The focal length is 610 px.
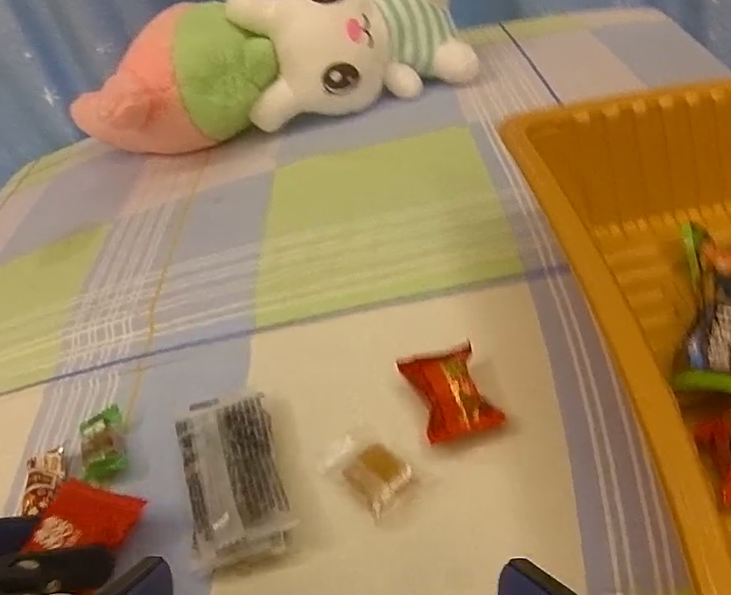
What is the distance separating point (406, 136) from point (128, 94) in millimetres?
224

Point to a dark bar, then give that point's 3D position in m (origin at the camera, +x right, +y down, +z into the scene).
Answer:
(723, 329), at (0.147, 0.007, 0.228)

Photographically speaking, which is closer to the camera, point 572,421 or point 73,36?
point 572,421

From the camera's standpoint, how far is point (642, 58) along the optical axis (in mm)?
482

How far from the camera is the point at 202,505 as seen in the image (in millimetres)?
238

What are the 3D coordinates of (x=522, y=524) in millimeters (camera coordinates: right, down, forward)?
(60, 82, 218)

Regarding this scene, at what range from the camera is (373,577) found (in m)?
0.218

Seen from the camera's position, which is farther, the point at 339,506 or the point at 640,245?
the point at 640,245

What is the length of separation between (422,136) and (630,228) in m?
0.187

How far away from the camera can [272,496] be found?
0.778ft

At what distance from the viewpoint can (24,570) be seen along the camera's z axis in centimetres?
17.1

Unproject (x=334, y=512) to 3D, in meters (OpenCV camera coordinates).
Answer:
(-0.012, 0.087, 0.244)

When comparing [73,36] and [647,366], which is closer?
[647,366]

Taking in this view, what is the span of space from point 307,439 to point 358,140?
0.274 m

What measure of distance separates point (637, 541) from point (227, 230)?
1.083 ft

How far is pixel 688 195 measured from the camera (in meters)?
0.308

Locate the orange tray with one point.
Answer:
(554, 175)

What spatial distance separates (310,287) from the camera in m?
0.356

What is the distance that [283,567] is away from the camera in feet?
0.755
